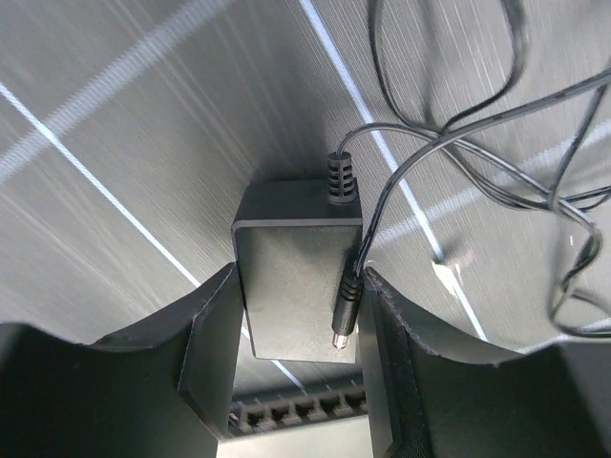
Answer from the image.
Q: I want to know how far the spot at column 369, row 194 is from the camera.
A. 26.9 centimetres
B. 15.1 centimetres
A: B
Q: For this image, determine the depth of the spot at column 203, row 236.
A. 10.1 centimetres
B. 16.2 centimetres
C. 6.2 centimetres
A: B
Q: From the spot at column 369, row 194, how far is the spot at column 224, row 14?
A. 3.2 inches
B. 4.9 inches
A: A
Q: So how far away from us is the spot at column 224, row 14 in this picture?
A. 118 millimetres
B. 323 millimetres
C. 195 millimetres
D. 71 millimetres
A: A
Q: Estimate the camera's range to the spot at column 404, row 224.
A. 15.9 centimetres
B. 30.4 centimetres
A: A
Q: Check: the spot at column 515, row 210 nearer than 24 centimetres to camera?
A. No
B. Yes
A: B
